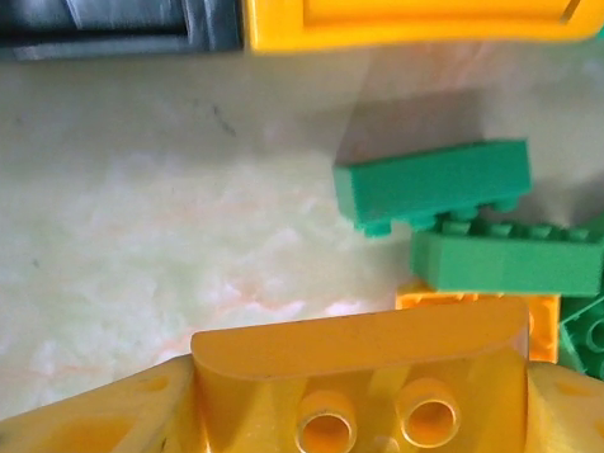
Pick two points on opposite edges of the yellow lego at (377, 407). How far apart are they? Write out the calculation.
True size ≈ 5.4 cm
Edge pixels: (204, 414), (524, 402)
Size in the image = √((524 − 204)² + (414 − 402)²) = 320 px
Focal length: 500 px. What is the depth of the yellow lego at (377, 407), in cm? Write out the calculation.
Distance from the camera = focal length × true size ÷ size in the image = 500 × 5.4 ÷ 320 = 8.4 cm
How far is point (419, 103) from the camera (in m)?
0.194
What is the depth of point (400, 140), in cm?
19.3
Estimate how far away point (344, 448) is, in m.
0.079
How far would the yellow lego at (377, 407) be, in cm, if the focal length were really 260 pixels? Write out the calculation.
Distance from the camera = focal length × true size ÷ size in the image = 260 × 5.4 ÷ 320 = 4.4 cm
